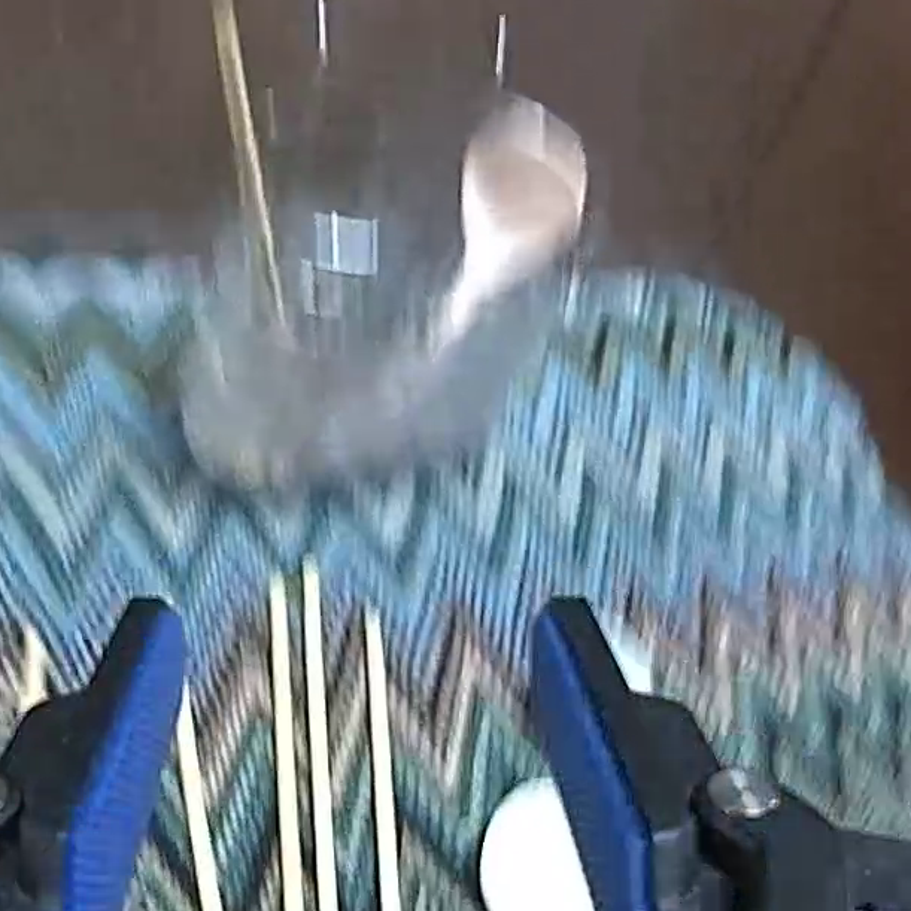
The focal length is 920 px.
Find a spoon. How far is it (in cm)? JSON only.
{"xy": [525, 166], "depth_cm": 31.8}
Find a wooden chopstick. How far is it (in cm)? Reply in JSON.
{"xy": [376, 670], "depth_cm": 31.8}
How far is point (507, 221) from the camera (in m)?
0.315
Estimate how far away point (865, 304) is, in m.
0.611
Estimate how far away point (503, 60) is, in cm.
40.9
